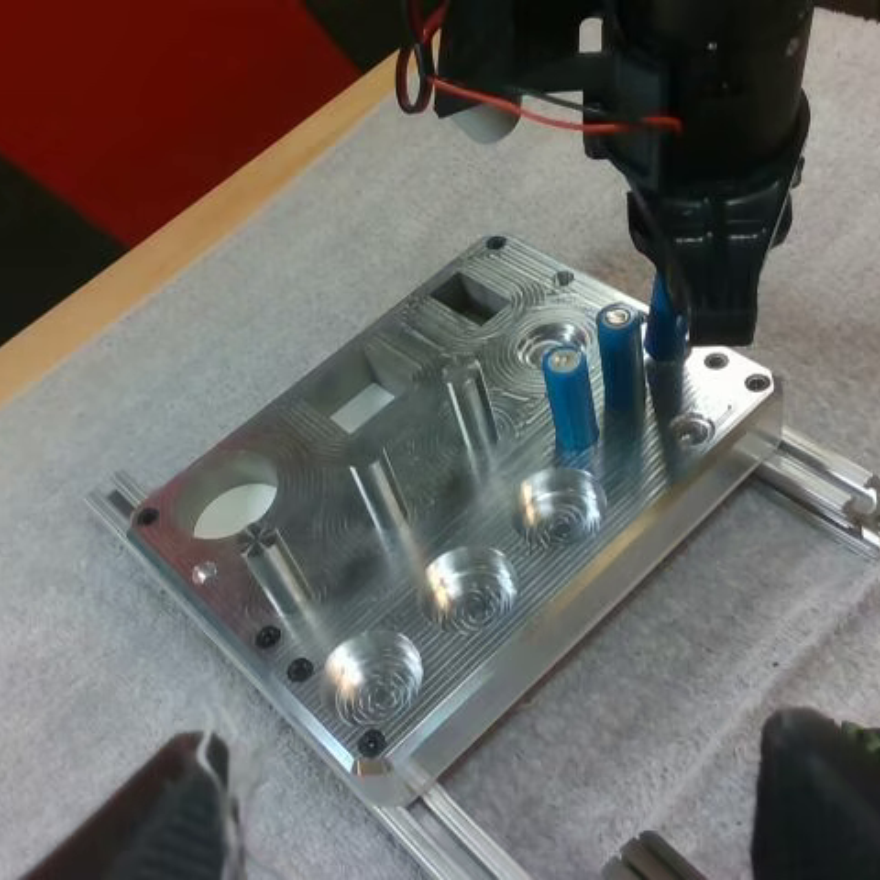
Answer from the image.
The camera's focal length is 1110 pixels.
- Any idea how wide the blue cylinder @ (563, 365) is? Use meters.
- about 0.017 m
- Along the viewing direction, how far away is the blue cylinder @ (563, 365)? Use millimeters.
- about 431 mm
